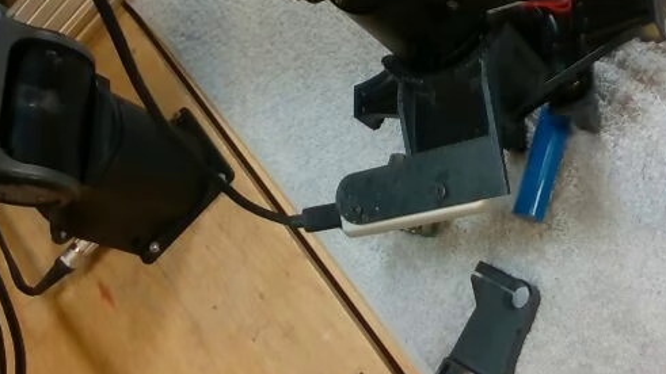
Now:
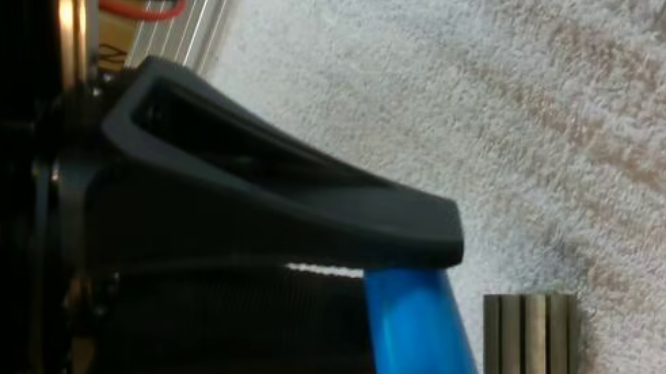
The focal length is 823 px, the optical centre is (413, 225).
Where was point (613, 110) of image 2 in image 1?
hidden
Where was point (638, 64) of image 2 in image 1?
hidden
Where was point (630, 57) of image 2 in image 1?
hidden
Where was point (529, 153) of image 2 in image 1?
hidden
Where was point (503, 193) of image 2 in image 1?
hidden
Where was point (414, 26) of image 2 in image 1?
out of view
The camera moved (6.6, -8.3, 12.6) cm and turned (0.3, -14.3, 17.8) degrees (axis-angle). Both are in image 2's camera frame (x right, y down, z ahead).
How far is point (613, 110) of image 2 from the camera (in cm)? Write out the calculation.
In image 1: hidden, so can't triangulate
Depth by eye ≈ 35.4 cm
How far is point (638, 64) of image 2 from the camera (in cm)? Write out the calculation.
In image 1: hidden, so can't triangulate
Depth by eye ≈ 34.8 cm
